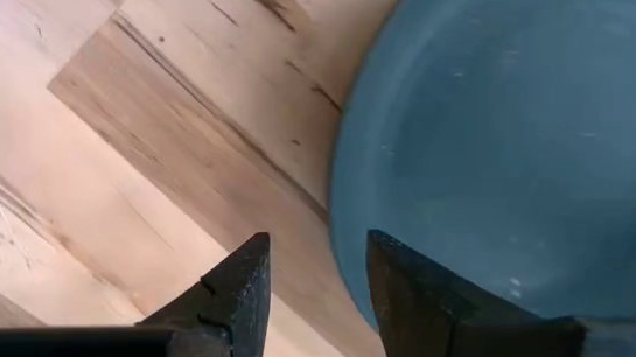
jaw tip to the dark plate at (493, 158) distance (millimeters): 94
